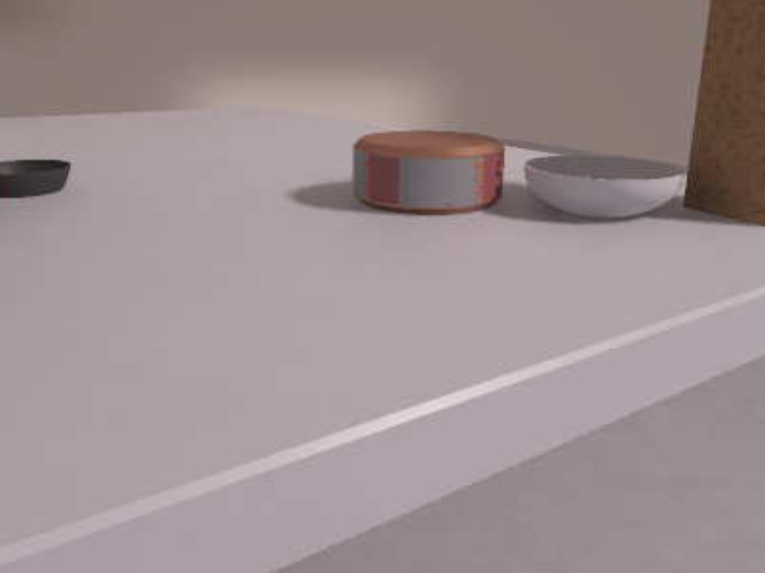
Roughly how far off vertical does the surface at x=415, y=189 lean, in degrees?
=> 0
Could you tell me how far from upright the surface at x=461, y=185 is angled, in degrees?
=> 0
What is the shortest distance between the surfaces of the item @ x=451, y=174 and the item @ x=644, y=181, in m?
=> 0.011
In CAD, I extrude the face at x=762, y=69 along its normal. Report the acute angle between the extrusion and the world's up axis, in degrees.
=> 90
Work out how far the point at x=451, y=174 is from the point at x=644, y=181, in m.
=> 0.093
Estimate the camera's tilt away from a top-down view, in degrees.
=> 71
